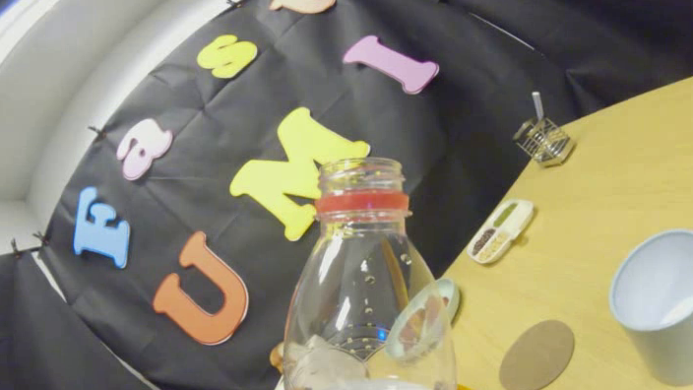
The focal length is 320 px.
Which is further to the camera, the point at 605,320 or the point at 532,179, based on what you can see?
the point at 532,179

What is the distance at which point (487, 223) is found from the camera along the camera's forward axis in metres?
0.693

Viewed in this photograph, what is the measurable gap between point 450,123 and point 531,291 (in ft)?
2.190

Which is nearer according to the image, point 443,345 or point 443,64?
point 443,345

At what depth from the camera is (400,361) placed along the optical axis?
0.080 m

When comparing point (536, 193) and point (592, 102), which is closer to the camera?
point (536, 193)

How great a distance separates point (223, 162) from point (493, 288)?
81.8 centimetres

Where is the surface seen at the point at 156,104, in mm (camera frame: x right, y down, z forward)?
(-693, -418, 965)

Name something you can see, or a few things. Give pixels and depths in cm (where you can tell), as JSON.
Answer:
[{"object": "small wire basket", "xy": [543, 140]}, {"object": "wooden table", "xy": [665, 162]}, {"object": "white cup", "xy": [670, 304]}, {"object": "clear plastic bottle", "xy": [370, 339]}, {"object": "round brown coaster", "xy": [536, 356], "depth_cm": 25.1}]

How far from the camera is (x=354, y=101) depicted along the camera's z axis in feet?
3.010

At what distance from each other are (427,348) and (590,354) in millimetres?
245

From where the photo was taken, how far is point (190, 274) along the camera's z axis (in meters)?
0.842

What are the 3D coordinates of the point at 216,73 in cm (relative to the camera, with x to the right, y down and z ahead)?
(-44.8, -50.4, 95.5)

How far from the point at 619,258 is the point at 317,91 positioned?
90.2 cm

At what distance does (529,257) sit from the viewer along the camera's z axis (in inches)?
17.47

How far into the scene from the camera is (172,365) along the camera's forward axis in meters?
0.752

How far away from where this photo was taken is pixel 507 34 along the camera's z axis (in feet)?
2.904

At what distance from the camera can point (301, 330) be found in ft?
0.293
